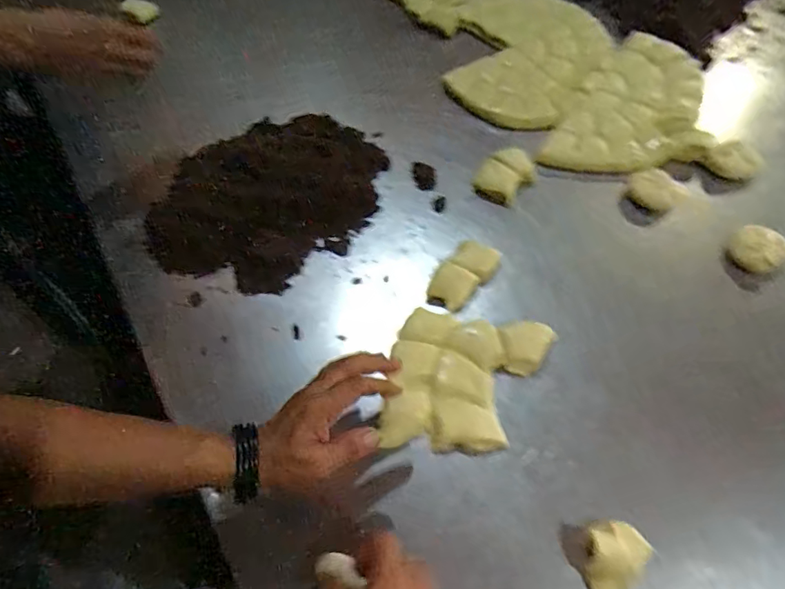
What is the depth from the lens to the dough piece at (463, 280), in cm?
60.5
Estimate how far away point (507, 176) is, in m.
0.673
